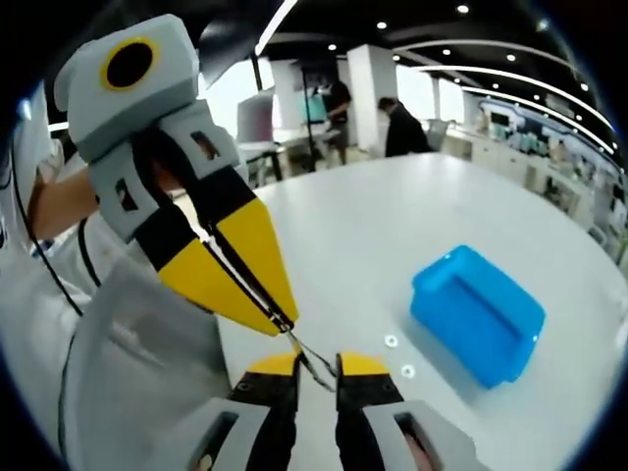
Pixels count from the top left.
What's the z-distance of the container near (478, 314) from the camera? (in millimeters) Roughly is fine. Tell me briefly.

I'd estimate 211 millimeters.

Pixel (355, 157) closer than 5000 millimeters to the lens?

Yes

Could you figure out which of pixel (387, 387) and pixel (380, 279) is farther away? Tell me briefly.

Pixel (380, 279) lies farther out.

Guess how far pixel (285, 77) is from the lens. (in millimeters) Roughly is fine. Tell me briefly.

It's 2864 millimeters away.

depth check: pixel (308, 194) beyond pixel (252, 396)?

Yes

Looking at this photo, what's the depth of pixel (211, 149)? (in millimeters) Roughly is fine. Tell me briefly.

Maybe 87 millimeters.

